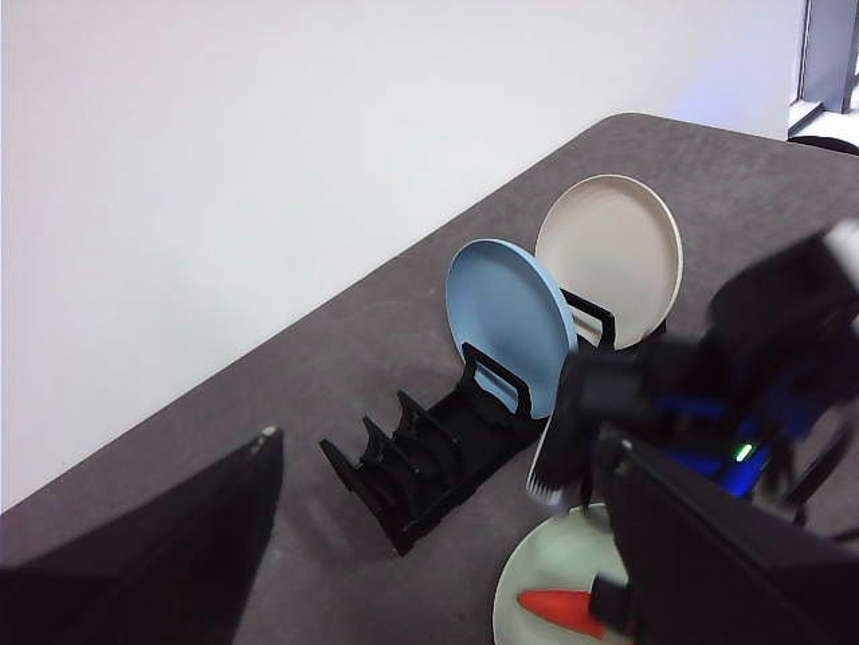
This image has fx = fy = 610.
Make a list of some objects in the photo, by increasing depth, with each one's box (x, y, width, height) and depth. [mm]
red chili pepper: [517, 590, 88, 50], 493 mm
beige plate: [493, 504, 134, 141], 550 mm
black dish rack: [319, 290, 296, 265], 648 mm
blue plate: [446, 239, 131, 179], 683 mm
beige plate: [536, 175, 147, 174], 736 mm

